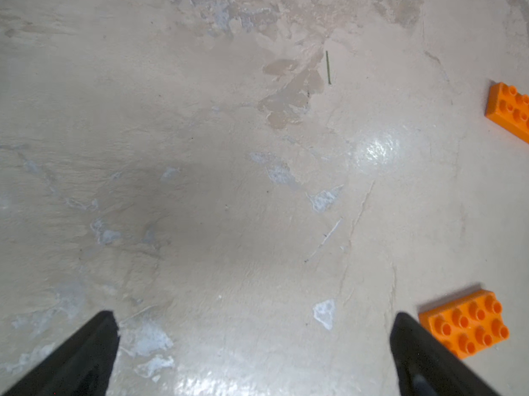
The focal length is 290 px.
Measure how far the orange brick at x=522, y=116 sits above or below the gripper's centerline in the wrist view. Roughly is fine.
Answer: Up: 1 centimetre
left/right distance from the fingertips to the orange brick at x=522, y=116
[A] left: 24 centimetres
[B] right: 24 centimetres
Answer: B
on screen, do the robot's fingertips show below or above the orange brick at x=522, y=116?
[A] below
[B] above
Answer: A
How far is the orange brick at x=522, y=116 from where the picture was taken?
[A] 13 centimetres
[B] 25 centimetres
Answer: B
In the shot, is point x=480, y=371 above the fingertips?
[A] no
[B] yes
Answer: A
